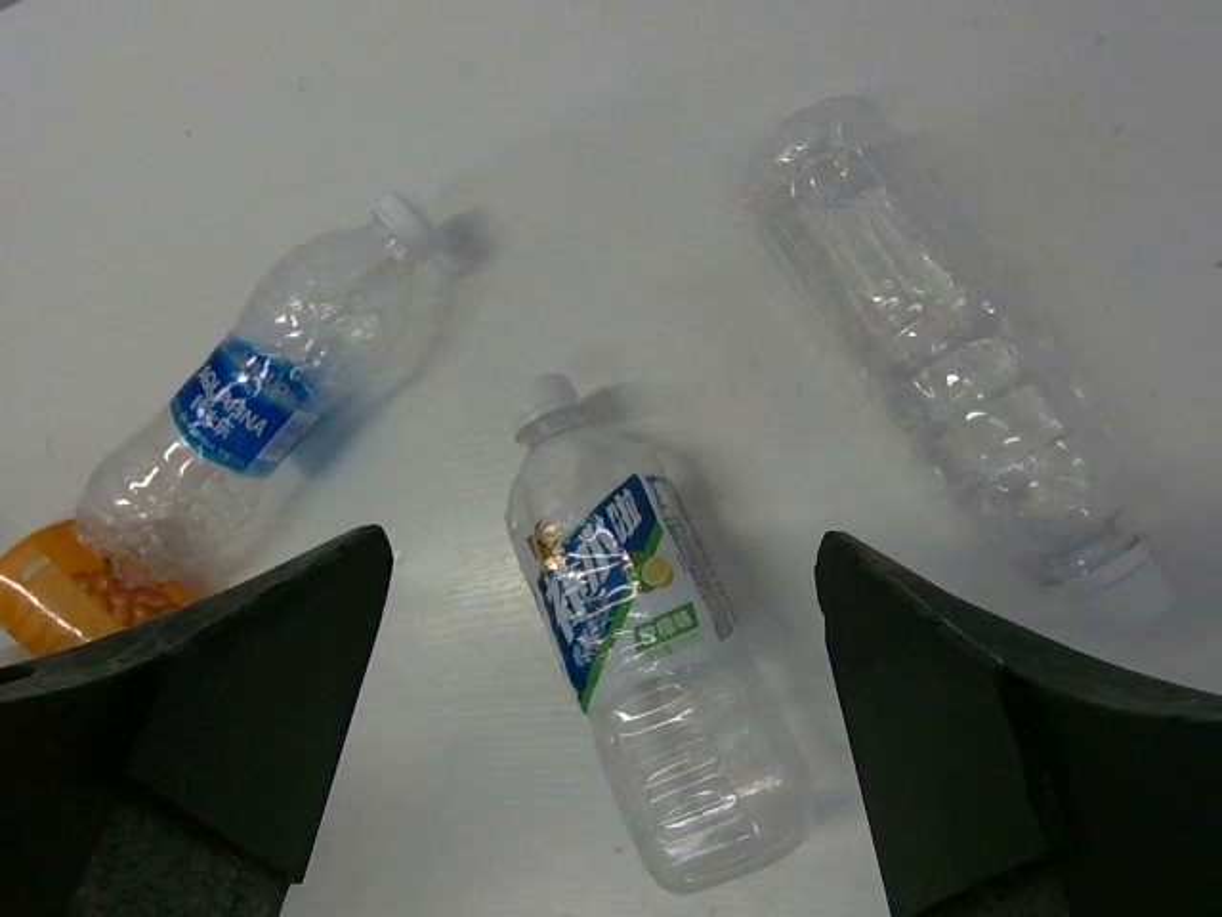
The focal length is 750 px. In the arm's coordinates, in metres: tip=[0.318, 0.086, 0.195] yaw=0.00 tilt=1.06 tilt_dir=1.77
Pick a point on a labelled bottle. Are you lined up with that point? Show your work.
Labelled bottle: at (163, 507)
Where the gripper would land, going straight down: (753, 559)
Error right in the image: about -0.267 m
Error up in the image: about 0.022 m
Image right, in the arm's axes = (cos(yaw), sin(yaw)) = (cos(0.00), sin(0.00)) = (1.000, 0.000)
Image up, in the arm's axes = (-sin(yaw), cos(yaw)) = (0.000, 1.000)
Move = error right * image right + error up * image up = -0.267 * (1.000, 0.000) + 0.022 * (0.000, 1.000) = (-0.267, 0.022) m
New position = tip + move = (0.318, 0.086) + (-0.267, 0.022) = (0.051, 0.108) m
Distance to move = sqrt((-0.267)^2 + 0.022^2) = 0.268 m
Lined up (within 0.02 m)? 0.268 >= 0.02, so no
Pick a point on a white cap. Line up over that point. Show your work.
White cap: at (1127, 593)
Where the gripper would land, going straight down: (753, 559)
Error right in the image: about 0.128 m
Error up in the image: about -0.012 m
Image right, in the arm's axes = (cos(yaw), sin(yaw)) = (cos(0.00), sin(0.00)) = (1.000, 0.000)
Image up, in the arm's axes = (-sin(yaw), cos(yaw)) = (0.000, 1.000)
Move = error right * image right + error up * image up = 0.128 * (1.000, 0.000) + (-0.012) * (0.000, 1.000) = (0.128, -0.012) m
New position = tip + move = (0.318, 0.086) + (0.128, -0.012) = (0.446, 0.074) m
Distance to move = sqrt(0.128^2 + (-0.012)^2) = 0.129 m
Lined up before moving (within 0.02 m)? 0.129 >= 0.02, so no
